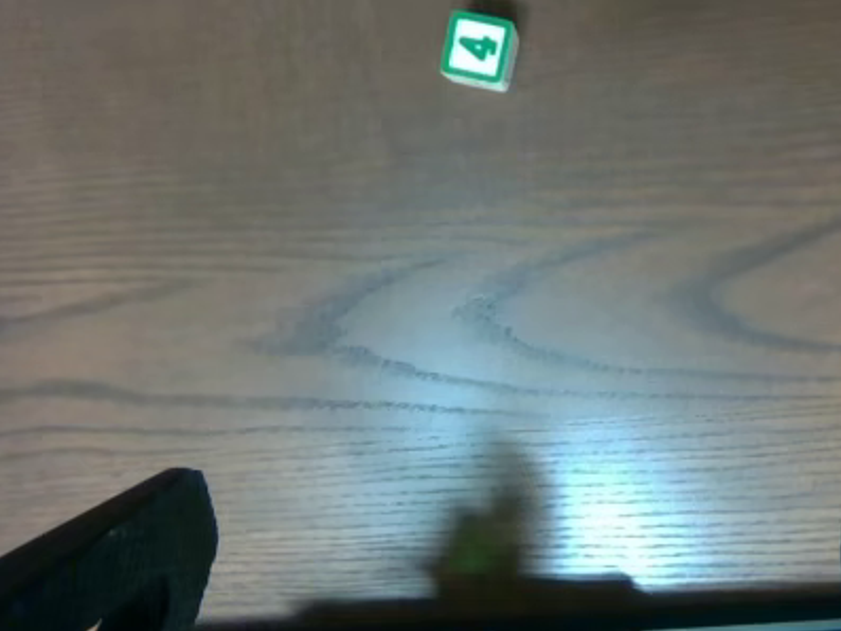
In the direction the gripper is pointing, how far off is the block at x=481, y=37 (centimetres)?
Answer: 25.9 cm
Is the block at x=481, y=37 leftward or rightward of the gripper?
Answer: left
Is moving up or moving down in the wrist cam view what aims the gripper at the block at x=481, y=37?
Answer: up
